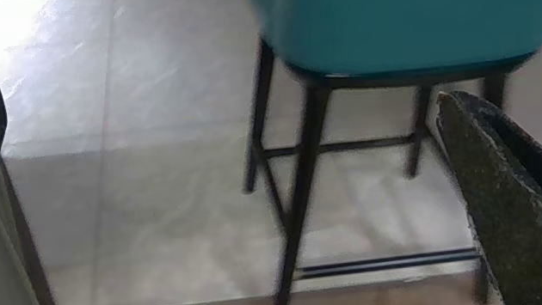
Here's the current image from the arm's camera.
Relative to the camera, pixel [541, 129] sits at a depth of 1.2 meters.
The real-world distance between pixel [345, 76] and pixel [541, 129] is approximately 0.7 meters.
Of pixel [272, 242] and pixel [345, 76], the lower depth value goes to pixel [345, 76].
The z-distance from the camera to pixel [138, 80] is 1.7 meters.
